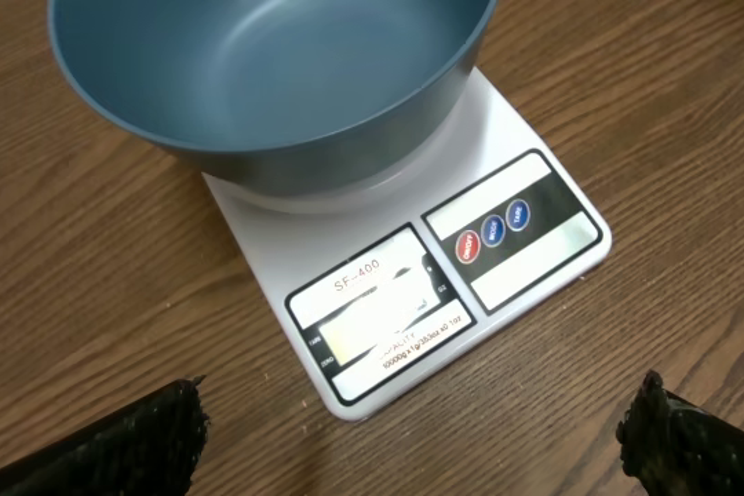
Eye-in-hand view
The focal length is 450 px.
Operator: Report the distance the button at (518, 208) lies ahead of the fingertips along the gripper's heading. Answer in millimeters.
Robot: 128 mm ahead.
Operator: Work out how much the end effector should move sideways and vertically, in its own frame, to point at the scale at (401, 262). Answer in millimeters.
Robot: Aligning the claw with the scale at (401, 262) in the end effector's frame takes 9 mm to the left and 23 mm down.
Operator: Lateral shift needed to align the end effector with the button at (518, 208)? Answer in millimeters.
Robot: Roughly 46 mm to the right for the button at (518, 208).
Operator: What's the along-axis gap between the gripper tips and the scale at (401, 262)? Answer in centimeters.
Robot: About 11.0 cm.
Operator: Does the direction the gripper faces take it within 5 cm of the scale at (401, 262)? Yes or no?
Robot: yes
